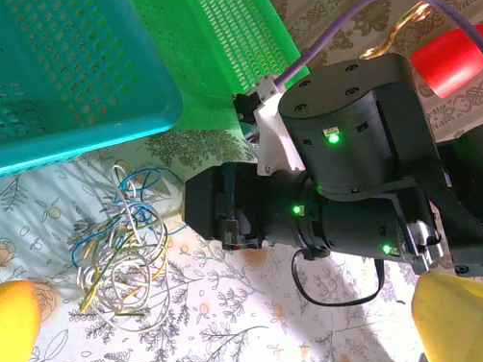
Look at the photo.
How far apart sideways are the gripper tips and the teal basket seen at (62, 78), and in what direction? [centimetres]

The left-right offset of the teal basket seen at (62, 78) with respect to the end effector is 13.3 cm to the left.

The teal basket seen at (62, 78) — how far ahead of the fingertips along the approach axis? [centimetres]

The remaining forward travel before the fingers are even with the teal basket seen at (62, 78) is 24.1 cm.

